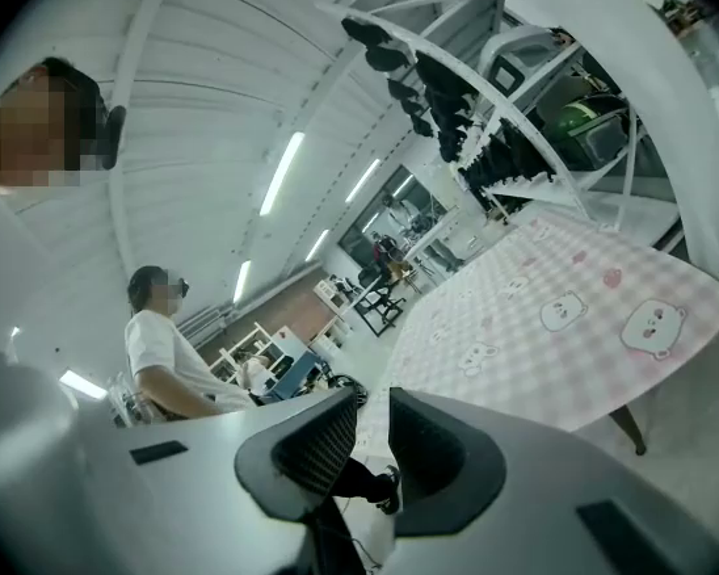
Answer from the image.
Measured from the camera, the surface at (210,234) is 249 centimetres away.
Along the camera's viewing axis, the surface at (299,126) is 209 centimetres out.
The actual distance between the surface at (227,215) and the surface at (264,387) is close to 248 centimetres.
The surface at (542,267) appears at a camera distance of 35 centimetres.
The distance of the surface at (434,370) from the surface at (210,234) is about 328 centimetres.
